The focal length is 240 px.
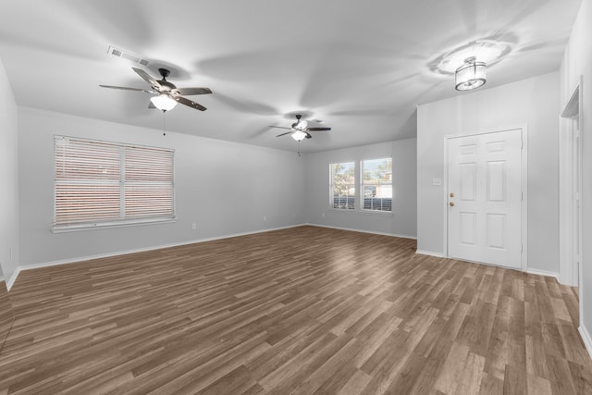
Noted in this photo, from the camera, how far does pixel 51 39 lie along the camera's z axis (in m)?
2.18

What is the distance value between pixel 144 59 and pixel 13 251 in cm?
344

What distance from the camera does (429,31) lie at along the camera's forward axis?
221cm

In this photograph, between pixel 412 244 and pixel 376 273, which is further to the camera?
pixel 412 244

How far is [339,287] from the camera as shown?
2967 millimetres

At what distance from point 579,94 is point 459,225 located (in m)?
2.32

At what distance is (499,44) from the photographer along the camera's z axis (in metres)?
2.45

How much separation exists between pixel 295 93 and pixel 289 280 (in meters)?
2.68

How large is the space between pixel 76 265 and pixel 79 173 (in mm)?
1660

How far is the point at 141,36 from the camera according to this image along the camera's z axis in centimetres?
220

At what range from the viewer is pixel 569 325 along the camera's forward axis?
6.83ft

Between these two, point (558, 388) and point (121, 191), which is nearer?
point (558, 388)

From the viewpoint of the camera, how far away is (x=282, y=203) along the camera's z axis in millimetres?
7965

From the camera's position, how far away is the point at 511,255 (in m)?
3.50

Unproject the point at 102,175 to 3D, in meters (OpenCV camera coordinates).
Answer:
(-3.79, -0.43, 4.64)

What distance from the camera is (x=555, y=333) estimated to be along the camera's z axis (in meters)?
1.97

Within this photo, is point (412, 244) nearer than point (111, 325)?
No

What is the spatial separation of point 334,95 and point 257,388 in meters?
3.56

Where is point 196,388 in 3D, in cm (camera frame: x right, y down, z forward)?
(-61, 116, 145)

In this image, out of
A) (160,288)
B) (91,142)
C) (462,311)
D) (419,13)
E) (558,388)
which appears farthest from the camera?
(91,142)

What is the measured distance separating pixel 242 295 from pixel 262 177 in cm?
494

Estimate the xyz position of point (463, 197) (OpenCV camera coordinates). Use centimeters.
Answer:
(275, 0, 389)

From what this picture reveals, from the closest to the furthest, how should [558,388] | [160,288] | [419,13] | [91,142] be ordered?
[558,388] < [419,13] < [160,288] < [91,142]
